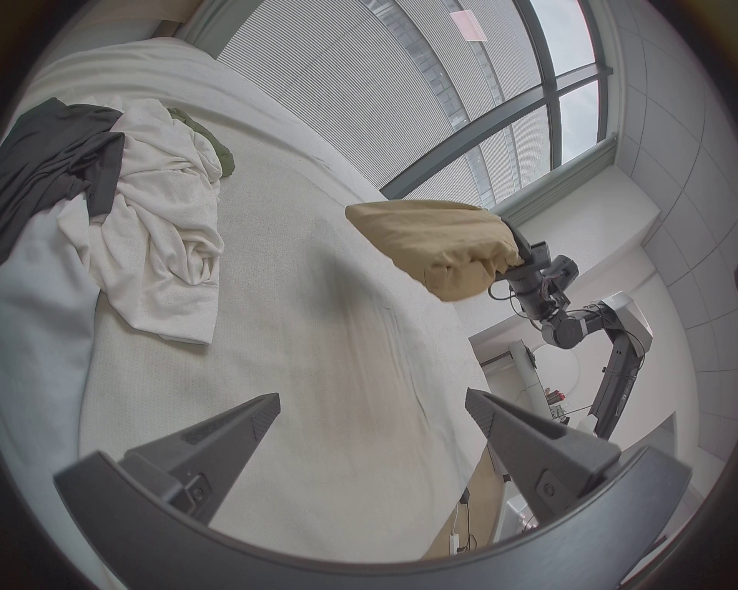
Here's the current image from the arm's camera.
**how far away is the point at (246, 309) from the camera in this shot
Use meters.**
0.186 m.

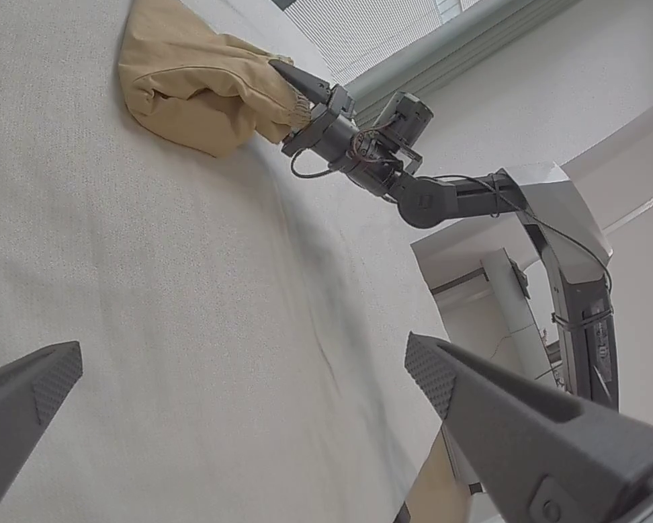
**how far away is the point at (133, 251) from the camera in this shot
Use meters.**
0.215 m.

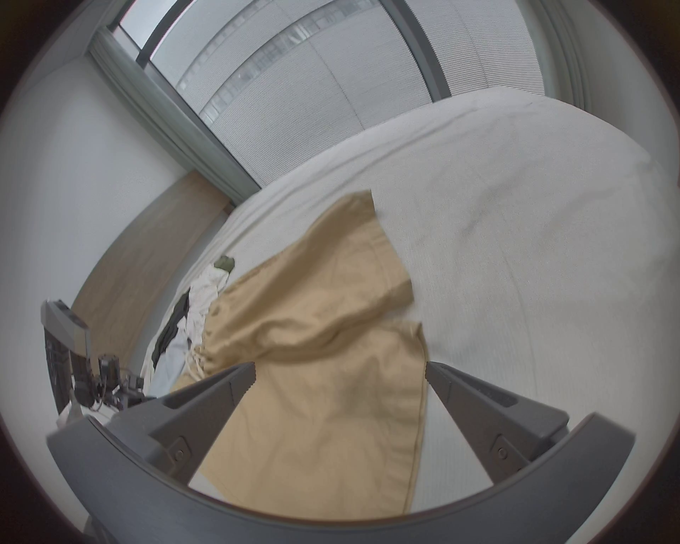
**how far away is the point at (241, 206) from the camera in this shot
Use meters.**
1.216 m.

